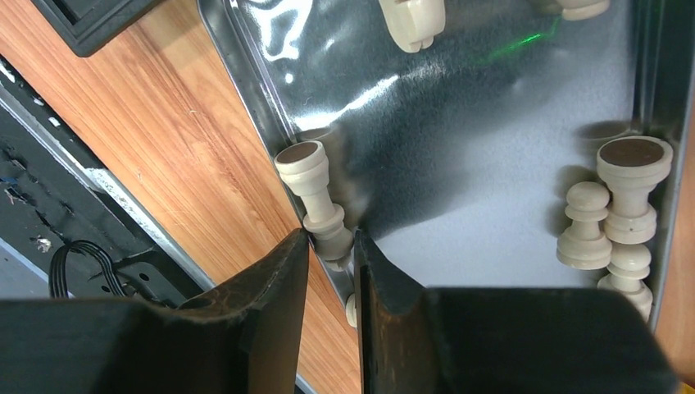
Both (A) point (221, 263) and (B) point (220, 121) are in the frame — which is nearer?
(B) point (220, 121)

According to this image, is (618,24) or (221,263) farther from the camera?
(221,263)

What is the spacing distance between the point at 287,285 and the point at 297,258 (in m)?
0.019

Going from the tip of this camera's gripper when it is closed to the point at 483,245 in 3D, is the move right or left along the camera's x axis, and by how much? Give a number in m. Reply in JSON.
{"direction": "right", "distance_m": 0.062}

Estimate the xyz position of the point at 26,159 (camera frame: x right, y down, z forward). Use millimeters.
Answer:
(-161, -18, 177)

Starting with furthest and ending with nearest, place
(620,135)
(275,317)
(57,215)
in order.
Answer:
(57,215)
(620,135)
(275,317)

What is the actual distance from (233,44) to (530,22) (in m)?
0.087

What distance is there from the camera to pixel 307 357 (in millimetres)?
224

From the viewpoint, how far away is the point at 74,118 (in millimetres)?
154

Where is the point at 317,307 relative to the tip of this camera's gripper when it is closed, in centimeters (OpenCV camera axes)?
(-0.8, 4.3, 4.2)

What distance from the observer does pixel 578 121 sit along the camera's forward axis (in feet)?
0.348

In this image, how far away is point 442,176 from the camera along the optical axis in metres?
0.128

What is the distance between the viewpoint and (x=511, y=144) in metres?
0.115

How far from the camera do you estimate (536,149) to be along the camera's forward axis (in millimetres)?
114

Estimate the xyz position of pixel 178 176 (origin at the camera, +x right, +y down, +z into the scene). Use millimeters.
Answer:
(-75, -9, 159)

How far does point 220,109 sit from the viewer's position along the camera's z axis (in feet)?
0.440

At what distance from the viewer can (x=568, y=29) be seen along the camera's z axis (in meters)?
0.093

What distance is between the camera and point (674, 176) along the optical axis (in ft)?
0.329

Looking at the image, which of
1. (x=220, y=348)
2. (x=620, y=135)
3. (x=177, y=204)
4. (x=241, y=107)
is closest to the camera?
(x=220, y=348)

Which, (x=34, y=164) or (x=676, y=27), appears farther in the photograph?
(x=34, y=164)

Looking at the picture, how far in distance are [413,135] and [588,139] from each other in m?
0.054

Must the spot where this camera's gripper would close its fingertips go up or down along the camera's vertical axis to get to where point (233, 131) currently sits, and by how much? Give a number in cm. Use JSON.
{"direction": "up", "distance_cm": 4.3}

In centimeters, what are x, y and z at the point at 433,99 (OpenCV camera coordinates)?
(2.8, -3.0, 11.2)

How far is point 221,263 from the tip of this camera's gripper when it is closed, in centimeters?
7.4

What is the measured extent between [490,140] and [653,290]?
80 millimetres

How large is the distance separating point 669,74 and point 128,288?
265 mm

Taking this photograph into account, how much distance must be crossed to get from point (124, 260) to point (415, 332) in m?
0.218
